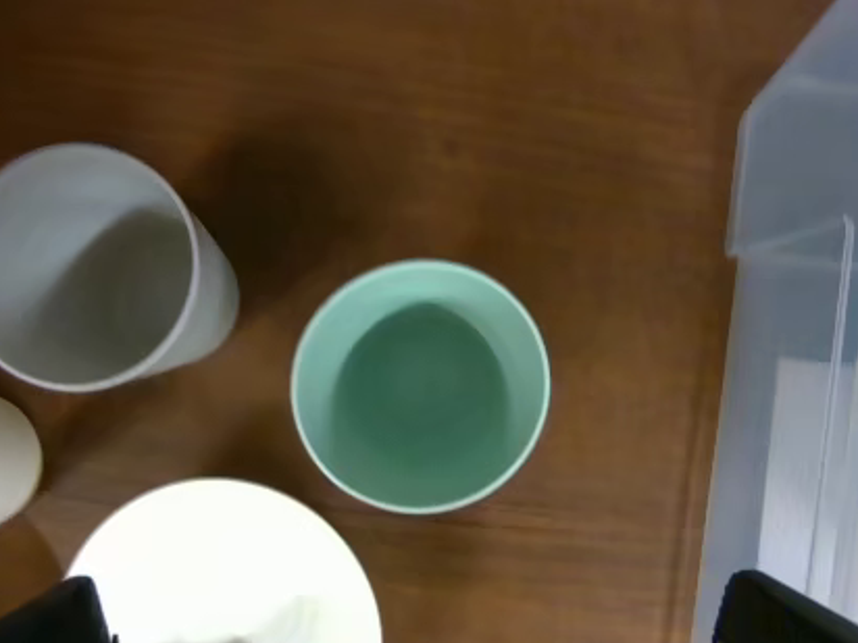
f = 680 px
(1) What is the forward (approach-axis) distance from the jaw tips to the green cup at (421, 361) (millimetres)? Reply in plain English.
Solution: Around 187 millimetres forward.
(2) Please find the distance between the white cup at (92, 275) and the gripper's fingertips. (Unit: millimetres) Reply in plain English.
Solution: approx 232 millimetres
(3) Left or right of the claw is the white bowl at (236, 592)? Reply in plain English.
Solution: Should be left.
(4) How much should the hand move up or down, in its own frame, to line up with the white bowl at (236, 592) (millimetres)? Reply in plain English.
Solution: You'd move 138 millimetres down.
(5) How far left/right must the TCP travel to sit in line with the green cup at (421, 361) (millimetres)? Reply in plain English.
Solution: I'd say 1 millimetre to the right.
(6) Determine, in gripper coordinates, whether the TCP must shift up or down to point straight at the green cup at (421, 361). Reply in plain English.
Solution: The gripper should go down.
